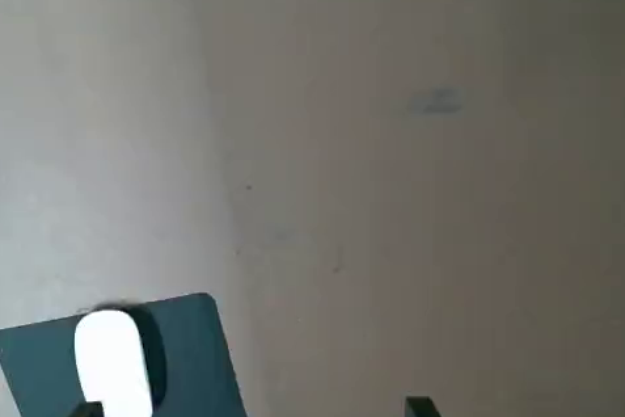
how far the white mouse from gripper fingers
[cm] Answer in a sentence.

I'd put it at 31 centimetres.

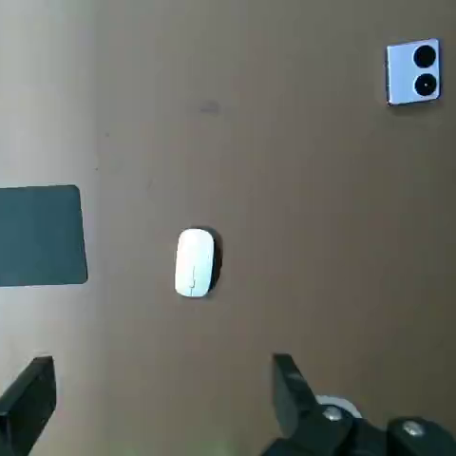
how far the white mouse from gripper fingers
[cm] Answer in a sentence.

I'd put it at 42 centimetres.

